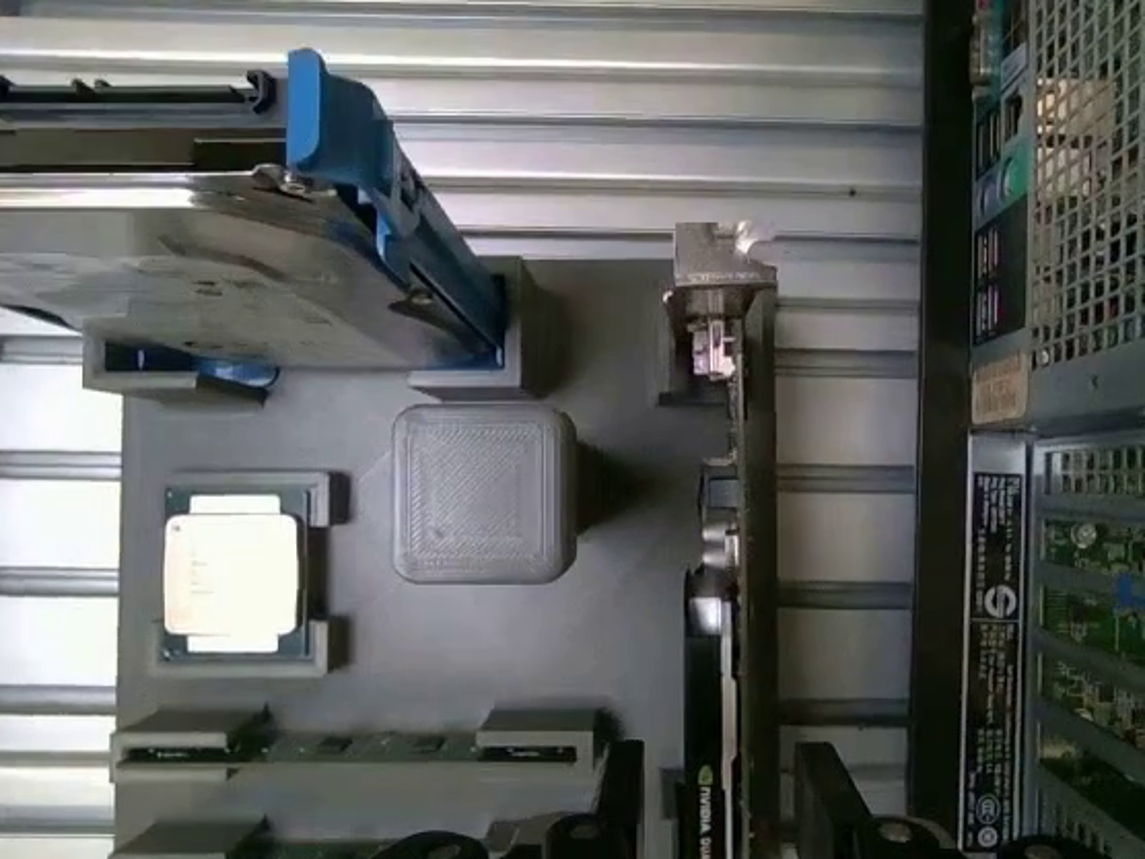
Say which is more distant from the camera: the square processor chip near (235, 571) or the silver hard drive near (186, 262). Looks like the square processor chip.
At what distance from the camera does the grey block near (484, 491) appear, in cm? It's 12.7cm away.
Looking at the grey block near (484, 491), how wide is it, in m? I'd say 0.028m.
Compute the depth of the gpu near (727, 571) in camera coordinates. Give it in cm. Roughly 19.4cm.
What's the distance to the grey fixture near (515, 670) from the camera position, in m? That's 0.263m.
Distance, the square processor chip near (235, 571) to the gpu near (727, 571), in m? I get 0.157m.
